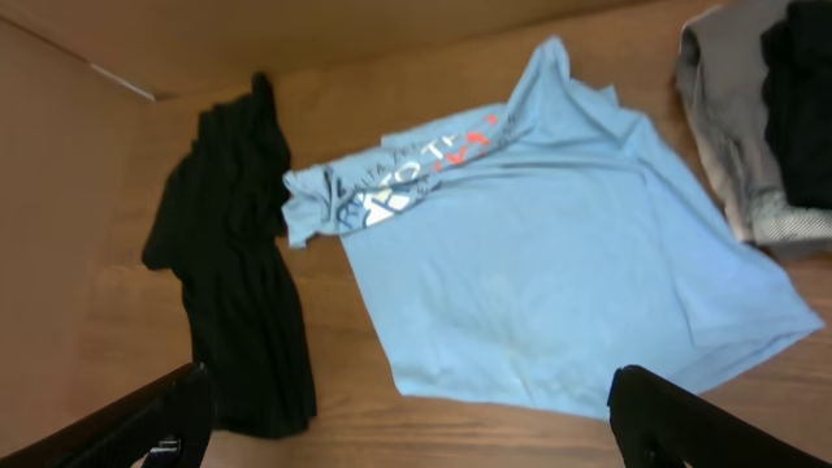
Input: What is the lateral distance, with direction, from the gripper tips to the T-shirt seen at (553,267)?
Output: Right: 167 millimeters.
Input: How far does the hand have to reach forward to get level with the T-shirt seen at (553,267)?
Output: 373 millimeters.
